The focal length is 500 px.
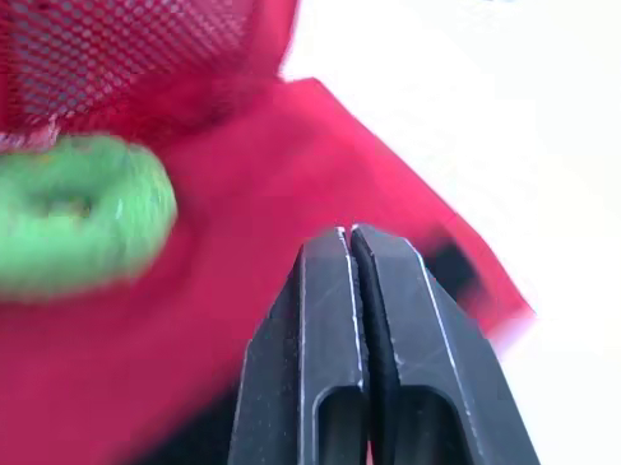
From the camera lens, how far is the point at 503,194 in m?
0.26

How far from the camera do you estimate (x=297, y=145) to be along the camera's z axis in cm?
19.8

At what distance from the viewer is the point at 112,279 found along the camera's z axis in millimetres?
141

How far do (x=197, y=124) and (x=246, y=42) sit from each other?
41mm

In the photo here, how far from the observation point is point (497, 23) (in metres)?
0.43

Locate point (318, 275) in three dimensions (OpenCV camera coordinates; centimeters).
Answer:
(0.1, 0.6, 7.2)

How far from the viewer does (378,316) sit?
0.221ft

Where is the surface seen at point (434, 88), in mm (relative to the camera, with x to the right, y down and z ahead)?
(83, -97, 333)

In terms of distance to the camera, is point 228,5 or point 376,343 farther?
point 228,5

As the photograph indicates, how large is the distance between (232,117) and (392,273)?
0.15 m

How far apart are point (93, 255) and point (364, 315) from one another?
3.69 inches

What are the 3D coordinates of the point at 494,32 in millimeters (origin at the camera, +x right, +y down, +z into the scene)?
(153, -167, 412)

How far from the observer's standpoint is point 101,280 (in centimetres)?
13.9

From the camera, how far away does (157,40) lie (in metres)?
0.17

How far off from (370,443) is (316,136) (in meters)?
0.15

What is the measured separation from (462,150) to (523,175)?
36mm

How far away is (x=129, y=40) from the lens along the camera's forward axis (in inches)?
6.51

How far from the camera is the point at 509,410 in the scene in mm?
58

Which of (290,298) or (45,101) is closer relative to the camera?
(290,298)

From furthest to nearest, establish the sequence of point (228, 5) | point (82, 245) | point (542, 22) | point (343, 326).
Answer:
1. point (542, 22)
2. point (228, 5)
3. point (82, 245)
4. point (343, 326)

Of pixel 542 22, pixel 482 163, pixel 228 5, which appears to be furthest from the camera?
pixel 542 22
